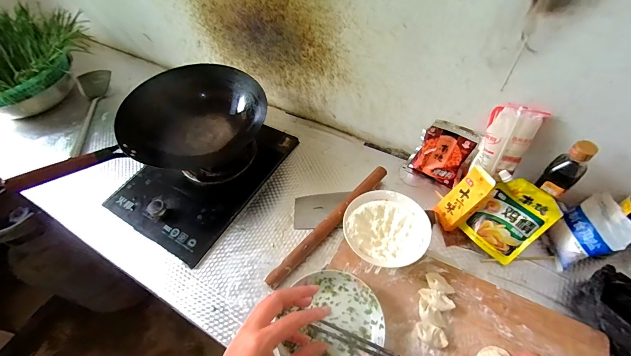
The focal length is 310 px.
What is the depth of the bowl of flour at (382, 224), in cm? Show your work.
Opposite edges: (342, 227), (431, 227)
Real size ≈ 18.7 cm
Size in the image = 431 − 342 = 89 px
Distance from the camera = focal length × real size ÷ size in the image = 310 × 18.7 ÷ 89 = 65.1 cm
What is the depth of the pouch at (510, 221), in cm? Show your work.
Opposite edges: (482, 249), (541, 189)
Real size ≈ 16.9 cm
Size in the image = √((541 − 482)² + (249 − 189)²) = 84 px
Distance from the camera = focal length × real size ÷ size in the image = 310 × 16.9 ÷ 84 = 62.4 cm
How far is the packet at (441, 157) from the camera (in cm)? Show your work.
Opposite edges: (440, 119), (405, 181)
Real size ≈ 16.9 cm
Size in the image = √((440 − 405)² + (181 − 119)²) = 71 px
Distance from the camera = focal length × real size ÷ size in the image = 310 × 16.9 ÷ 71 = 73.8 cm
